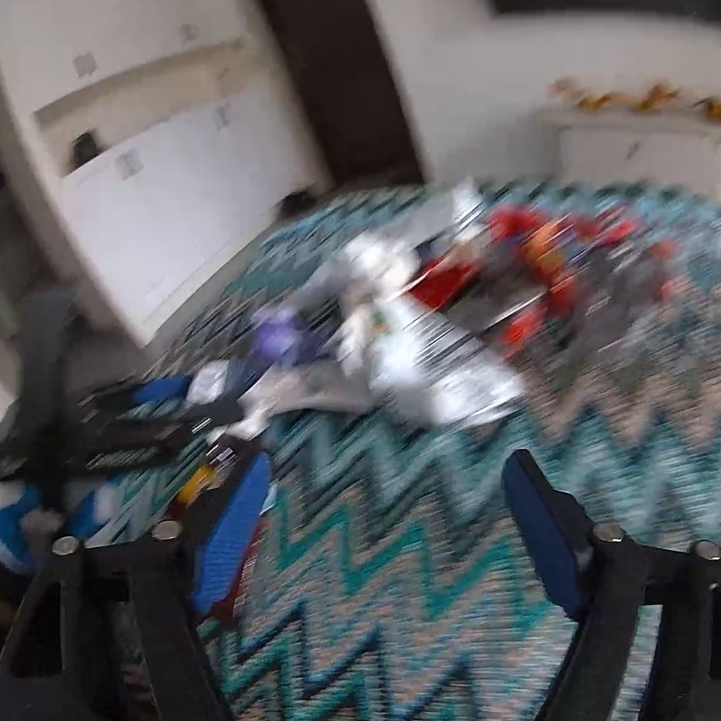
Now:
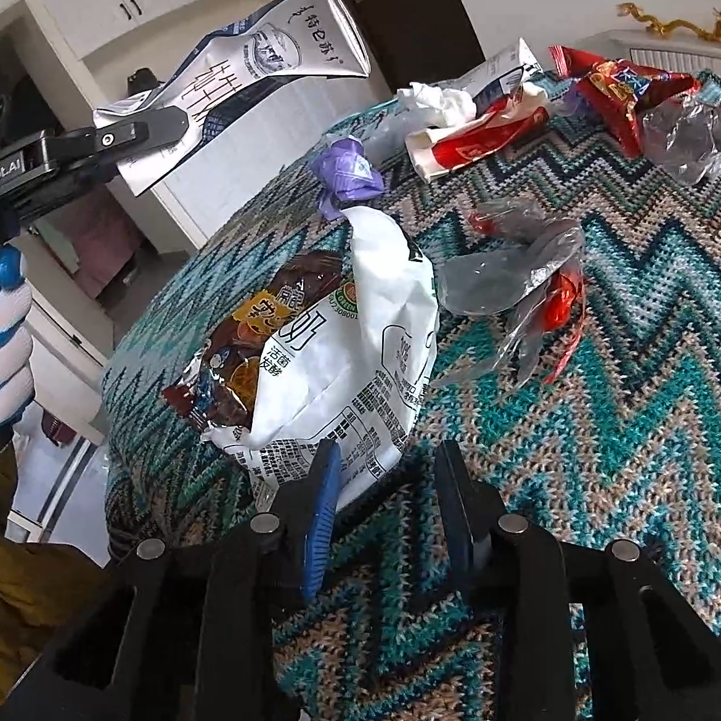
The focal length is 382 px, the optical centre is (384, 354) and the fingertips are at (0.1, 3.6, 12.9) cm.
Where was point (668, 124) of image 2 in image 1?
[598, 272]
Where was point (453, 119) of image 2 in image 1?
[393, 280]
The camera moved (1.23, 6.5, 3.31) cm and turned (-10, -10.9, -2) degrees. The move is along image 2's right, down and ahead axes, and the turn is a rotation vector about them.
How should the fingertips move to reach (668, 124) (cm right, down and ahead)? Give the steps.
In image 1: (598, 272)
Lens distortion: too large to triangulate
Depth by eye ~ 16.3 cm
Right of the camera ~ 18.8 cm
Down from the camera ~ -15.3 cm
From the fingertips = (right, down, depth) - fingertips = (18.8, -15.3, 16.3) - (0.1, 3.6, 12.9) = (18.7, -18.9, 3.4) cm
Would closing now pinch that exact spot? no
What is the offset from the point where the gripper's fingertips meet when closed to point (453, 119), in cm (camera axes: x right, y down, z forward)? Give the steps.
In image 1: (393, 280)
Lens distortion: too large to triangulate
Depth by eye ~ 22.6 cm
Right of the camera ~ 4.8 cm
Down from the camera ~ -16.4 cm
From the fingertips = (right, down, depth) - fingertips = (4.8, -16.4, 22.6) - (0.1, 3.6, 12.9) = (4.7, -20.0, 9.7) cm
Would closing now pinch that exact spot? no
